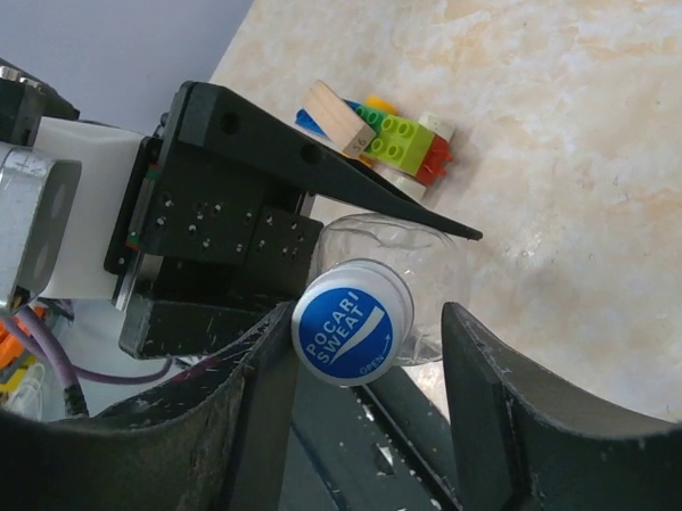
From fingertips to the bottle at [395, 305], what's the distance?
0.023 m

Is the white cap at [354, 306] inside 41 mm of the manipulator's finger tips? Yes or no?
yes

